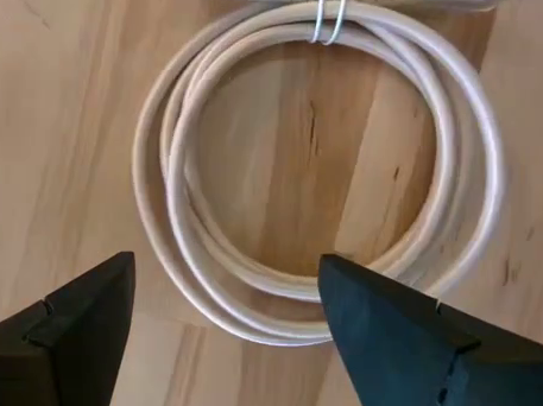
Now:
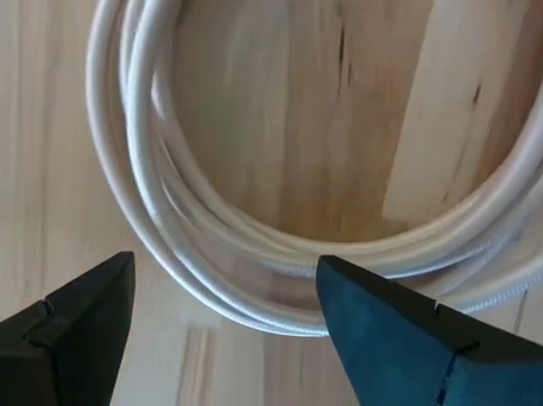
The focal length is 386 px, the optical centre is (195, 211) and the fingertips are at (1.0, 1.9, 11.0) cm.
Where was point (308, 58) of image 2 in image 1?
[289, 136]
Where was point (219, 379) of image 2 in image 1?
[203, 378]
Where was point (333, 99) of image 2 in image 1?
[304, 166]
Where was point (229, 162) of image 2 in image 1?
[229, 204]
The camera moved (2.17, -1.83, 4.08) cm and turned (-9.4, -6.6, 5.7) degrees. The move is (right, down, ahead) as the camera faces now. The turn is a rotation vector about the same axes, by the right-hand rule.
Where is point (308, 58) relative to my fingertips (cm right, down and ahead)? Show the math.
In image 1: (289, 136)
Lens distortion: small
Without the rotation = (289, 136) rotated by (9.4, 6.6, -5.7) degrees = (332, 51)
Shift in x = 332 - 308 = 24 px
Pixels from centre = 332 - 195 = 137 px
Depth = (focal length · move right - pixels from centre · move ahead) / shift = (386 · 2.17 - 137 · 4.08) / 24 = (837.62 - 558.96) / 24 = 278.66 / 24 = 11.6 cm
Right of the camera = (x - centre x) · depth / focal length = (308 - 195) · 11.6 / 386 = 3.4 cm
Down from the camera = (y - centre y) · depth / focal length = (58 - 211) · 11.6 / 386 = -4.6 cm
Offset = (right, down, depth) - fingertips = (3.4, -4.6, 11.6) - (1.0, 1.9, 11.0) = (2.4, -6.5, 0.6) cm
Would closing now pinch that exact spot? no
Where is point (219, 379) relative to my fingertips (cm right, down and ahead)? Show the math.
In image 1: (203, 378)
Lens distortion: small
Without the rotation = (203, 378) rotated by (9.4, 6.6, -5.7) degrees = (259, 305)
Shift in y = 305 - 379 = -74 px
Pixels from centre = 305 - 211 = 94 px
Depth = (focal length · move down - pixels from centre · move ahead) / shift = (386 · (-1.83) - 94 · 4.08) / (-74) = (-706.38 - 383.52) / (-74) = -1089.9 / (-74) = 14.7 cm
Right of the camera = (x - centre x) · depth / focal length = (219 - 195) · 14.7 / 386 = 0.9 cm
Down from the camera = (y - centre y) · depth / focal length = (379 - 211) · 14.7 / 386 = 6.4 cm
Offset = (right, down, depth) - fingertips = (0.9, 6.4, 14.7) - (1.0, 1.9, 11.0) = (-0.1, 4.5, 3.7) cm
Would closing now pinch that exact spot? no
